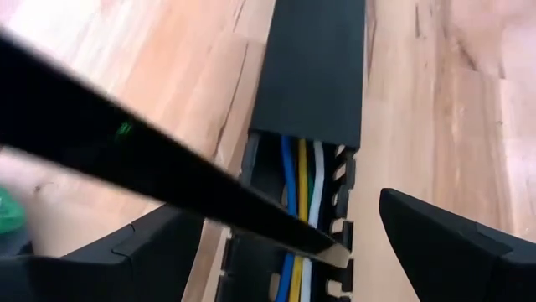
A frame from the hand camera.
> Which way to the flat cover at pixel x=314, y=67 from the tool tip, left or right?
right
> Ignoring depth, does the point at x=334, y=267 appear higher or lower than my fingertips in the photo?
lower
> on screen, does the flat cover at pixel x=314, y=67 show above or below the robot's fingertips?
above
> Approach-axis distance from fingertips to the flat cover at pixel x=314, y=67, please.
about 4 centimeters
